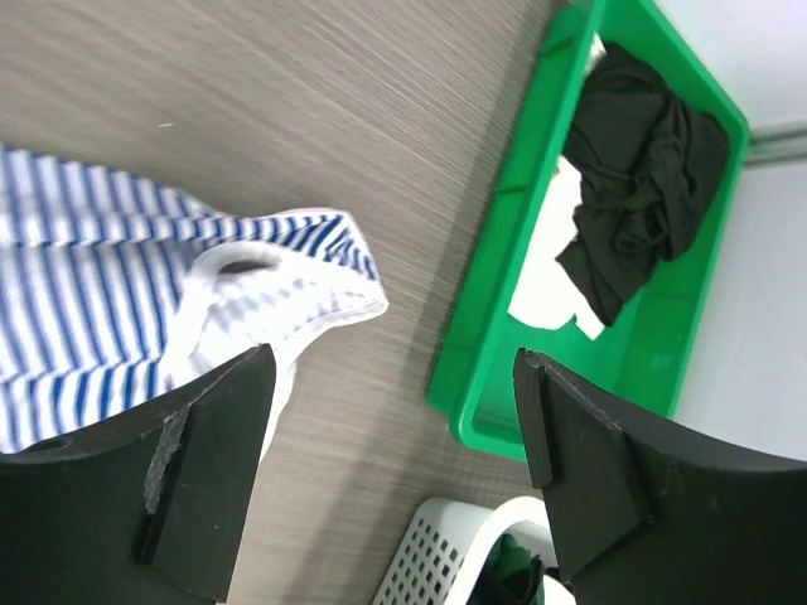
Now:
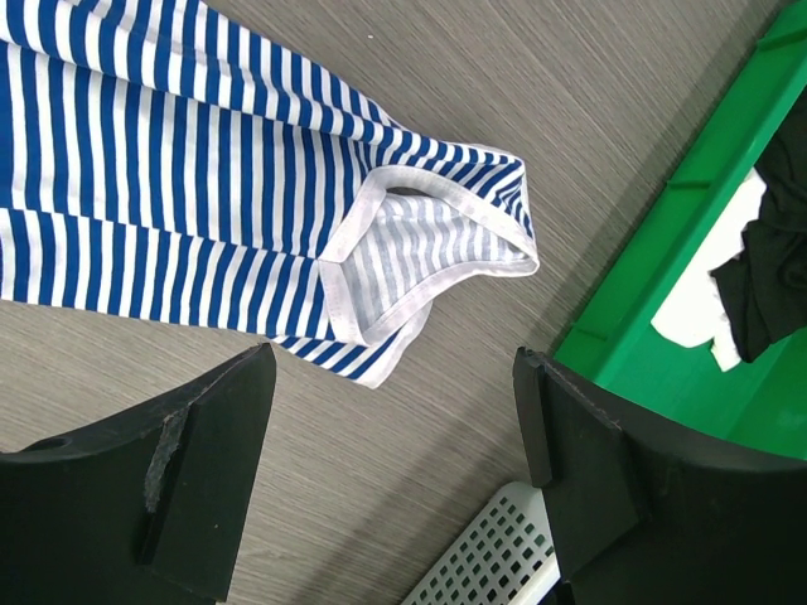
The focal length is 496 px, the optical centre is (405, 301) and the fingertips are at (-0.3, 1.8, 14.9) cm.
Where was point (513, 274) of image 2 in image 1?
[366, 316]
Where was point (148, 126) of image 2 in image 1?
out of view
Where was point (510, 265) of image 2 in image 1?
[361, 309]
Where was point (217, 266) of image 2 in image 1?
[50, 398]
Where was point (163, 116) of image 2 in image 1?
out of view
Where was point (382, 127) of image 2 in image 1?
[192, 222]
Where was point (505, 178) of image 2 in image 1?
[330, 234]
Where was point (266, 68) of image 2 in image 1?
[52, 190]
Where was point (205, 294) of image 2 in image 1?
[45, 429]
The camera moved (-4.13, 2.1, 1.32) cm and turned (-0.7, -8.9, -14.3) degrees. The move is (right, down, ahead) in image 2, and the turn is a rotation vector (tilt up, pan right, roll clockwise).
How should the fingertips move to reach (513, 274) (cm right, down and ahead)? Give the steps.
Same point in image 1: (366, 316)
Lens distortion: small
Corrected for the turn = (366, 316) rotated by (0.7, 8.9, 14.3) degrees = (441, 309)
Disparity in x = 441 - 513 = -72 px
Pixels from centre = 441 - 405 = 36 px
Depth = (focal length * move right - pixels from centre * move ahead) / disparity = (496 * (-4.13) - 36 * 1.32) / (-72) = (-2048.48 - 47.52) / (-72) = -2096 / (-72) = 29.1 cm
Right of the camera = (x - centre x) * depth / focal length = (513 - 405) * 29.1 / 496 = 6.3 cm
Down from the camera = (y - centre y) * depth / focal length = (274 - 301) * 29.1 / 496 = -1.6 cm
From the fingertips = (right, down, depth) - fingertips = (6.3, -1.6, 29.1) - (-0.3, 1.8, 14.9) = (6.6, -3.4, 14.2) cm
Would closing now pinch that exact spot? no
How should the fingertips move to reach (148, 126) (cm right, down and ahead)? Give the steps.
Same point in image 1: out of view, so can't triangulate
Depth by eye ~ 21.8 cm
Right of the camera ~ -11.5 cm
Down from the camera ~ -7.8 cm
From the fingertips = (right, down, depth) - fingertips = (-11.5, -7.8, 21.8) - (-0.3, 1.8, 14.9) = (-11.2, -9.6, 6.9) cm
Would closing now pinch that exact spot? no
